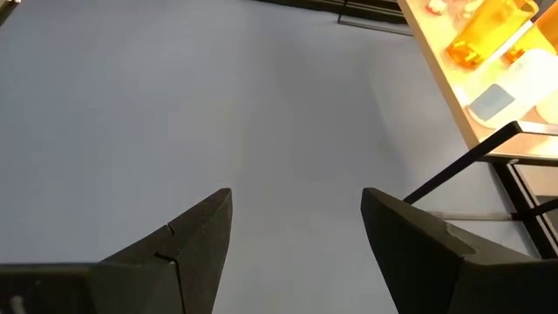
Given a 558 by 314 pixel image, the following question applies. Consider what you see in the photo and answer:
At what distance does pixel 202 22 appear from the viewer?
47.3 centimetres

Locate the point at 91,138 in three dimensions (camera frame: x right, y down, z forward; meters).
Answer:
(-0.213, -0.020, 0.324)

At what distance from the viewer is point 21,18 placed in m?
0.400

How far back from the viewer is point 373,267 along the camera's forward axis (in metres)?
0.307

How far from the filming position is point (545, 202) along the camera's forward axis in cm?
35.4

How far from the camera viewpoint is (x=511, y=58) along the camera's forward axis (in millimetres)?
311

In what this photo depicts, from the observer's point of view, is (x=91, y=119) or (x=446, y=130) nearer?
(x=91, y=119)

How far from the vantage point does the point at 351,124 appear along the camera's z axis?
41.3cm

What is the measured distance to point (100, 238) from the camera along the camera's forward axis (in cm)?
27.0

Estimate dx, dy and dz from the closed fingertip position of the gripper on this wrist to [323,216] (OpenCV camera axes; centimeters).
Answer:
(4.3, 5.2, 21.8)

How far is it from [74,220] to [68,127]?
4.56 inches

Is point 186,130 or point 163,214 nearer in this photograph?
point 163,214

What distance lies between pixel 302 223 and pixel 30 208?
0.895ft

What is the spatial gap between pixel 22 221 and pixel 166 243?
29.7 cm

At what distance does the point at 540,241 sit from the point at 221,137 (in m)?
0.425

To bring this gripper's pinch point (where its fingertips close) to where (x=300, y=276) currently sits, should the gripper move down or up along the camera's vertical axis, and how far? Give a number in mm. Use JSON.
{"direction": "down", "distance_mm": 104}

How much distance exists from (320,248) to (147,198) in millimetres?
192

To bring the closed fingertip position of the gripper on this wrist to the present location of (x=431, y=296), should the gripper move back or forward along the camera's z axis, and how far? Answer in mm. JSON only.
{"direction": "back", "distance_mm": 37}

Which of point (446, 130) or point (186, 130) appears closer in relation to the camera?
point (186, 130)

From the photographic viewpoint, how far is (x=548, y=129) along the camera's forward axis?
0.206 meters

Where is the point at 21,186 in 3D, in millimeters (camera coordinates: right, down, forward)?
(-256, 31, 281)

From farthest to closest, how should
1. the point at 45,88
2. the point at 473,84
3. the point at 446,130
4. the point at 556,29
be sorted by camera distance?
1. the point at 446,130
2. the point at 45,88
3. the point at 556,29
4. the point at 473,84

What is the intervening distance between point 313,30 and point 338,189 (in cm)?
32.3

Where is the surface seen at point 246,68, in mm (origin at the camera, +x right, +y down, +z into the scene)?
(-46, -132, 433)

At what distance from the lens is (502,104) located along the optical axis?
0.723 ft

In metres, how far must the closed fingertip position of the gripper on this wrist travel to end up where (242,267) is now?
0.201

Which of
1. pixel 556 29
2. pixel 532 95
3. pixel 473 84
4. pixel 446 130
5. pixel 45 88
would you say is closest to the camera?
pixel 532 95
